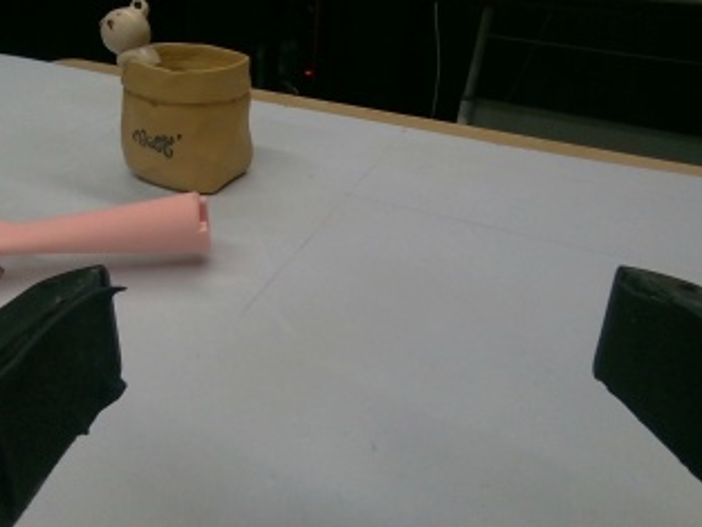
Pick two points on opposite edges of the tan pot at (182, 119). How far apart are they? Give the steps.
Physical size ≈ 7.8 cm
Edges: (121, 120), (247, 117)
Size in the image = √((247 − 121)² + (120 − 117)²) = 126 px
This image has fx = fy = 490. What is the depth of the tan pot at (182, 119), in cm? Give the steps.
Depth = focal length × physical size ÷ size in the image = 490 × 7.8 ÷ 126 = 30.3 cm
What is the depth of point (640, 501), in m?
0.153
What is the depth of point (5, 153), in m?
0.351
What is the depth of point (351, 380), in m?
0.189
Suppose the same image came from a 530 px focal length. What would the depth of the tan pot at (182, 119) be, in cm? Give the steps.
Depth = focal length × physical size ÷ size in the image = 530 × 7.8 ÷ 126 = 32.8 cm
